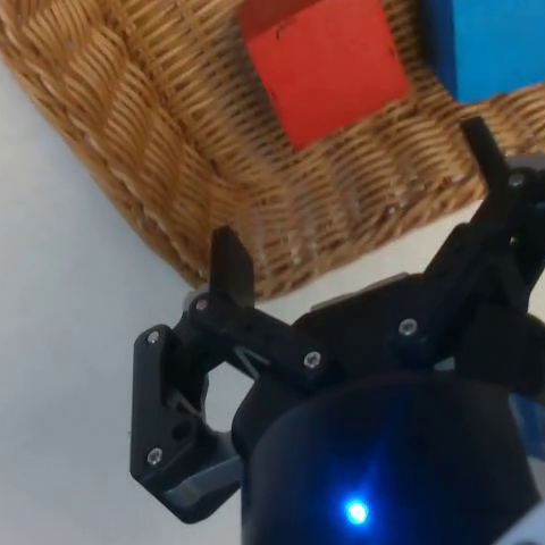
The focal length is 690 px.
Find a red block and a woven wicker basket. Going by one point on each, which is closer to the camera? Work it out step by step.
Red block: at (324, 57), depth: about 24.5 cm
Woven wicker basket: at (148, 85), depth: about 31.2 cm
Comparison: 24.5 < 31.2
Closer to the camera: red block
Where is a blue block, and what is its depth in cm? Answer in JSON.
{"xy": [491, 48], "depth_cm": 26.2}
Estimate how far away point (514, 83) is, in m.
0.271
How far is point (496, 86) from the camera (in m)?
0.271
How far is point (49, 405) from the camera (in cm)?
44.9
